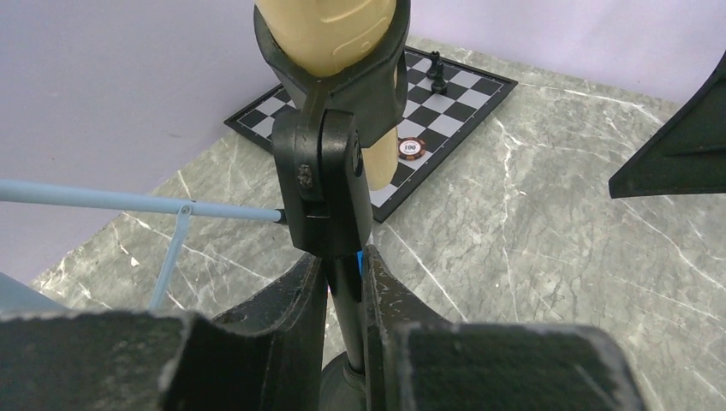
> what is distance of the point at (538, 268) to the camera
The camera sees the point at (538, 268) at a depth of 38 centimetres.
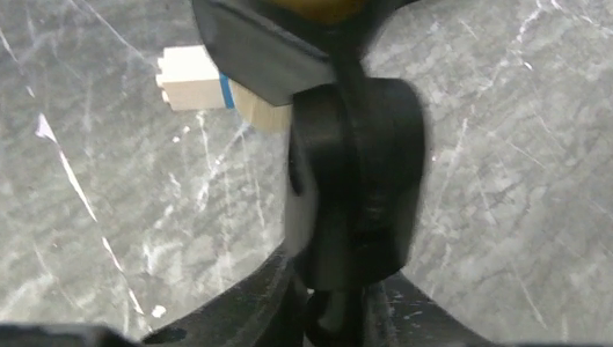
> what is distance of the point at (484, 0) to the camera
The camera sees the point at (484, 0) at a depth of 44 centimetres.
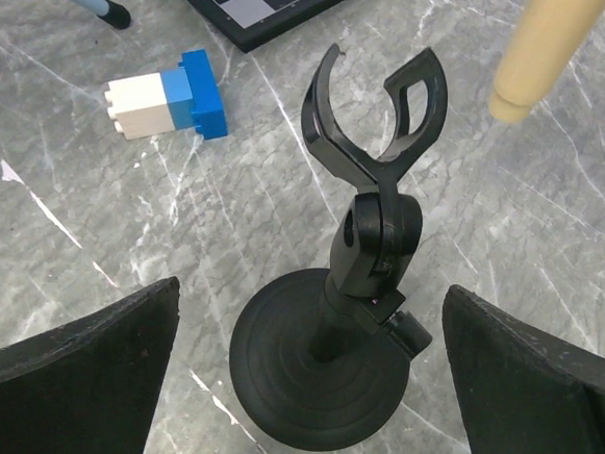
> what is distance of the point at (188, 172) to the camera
The camera sees the point at (188, 172) at a depth of 35 centimetres.
